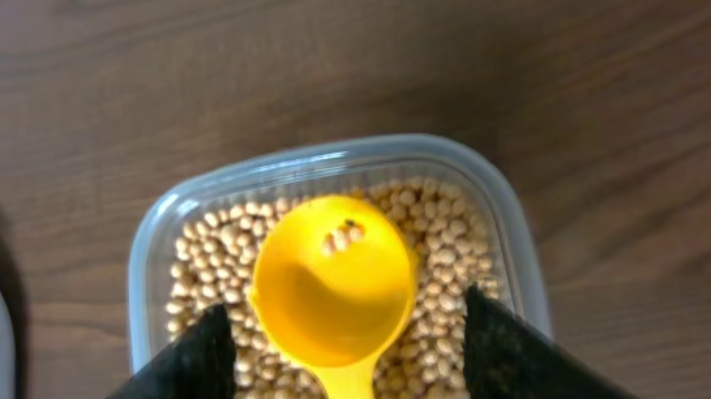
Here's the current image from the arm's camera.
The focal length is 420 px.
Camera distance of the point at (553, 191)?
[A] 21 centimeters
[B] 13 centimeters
[A] 21 centimeters
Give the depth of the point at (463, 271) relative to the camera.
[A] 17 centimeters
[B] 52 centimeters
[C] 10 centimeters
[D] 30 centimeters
[A] 17 centimeters
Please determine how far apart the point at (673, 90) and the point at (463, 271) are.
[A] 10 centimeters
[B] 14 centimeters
[B] 14 centimeters
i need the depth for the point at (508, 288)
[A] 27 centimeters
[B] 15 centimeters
[B] 15 centimeters
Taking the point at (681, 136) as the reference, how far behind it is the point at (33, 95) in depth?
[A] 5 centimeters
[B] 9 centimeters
[B] 9 centimeters
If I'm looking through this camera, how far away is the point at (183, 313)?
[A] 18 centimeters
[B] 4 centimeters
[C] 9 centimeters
[A] 18 centimeters
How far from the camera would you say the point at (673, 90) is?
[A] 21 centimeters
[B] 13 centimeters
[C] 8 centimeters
[A] 21 centimeters
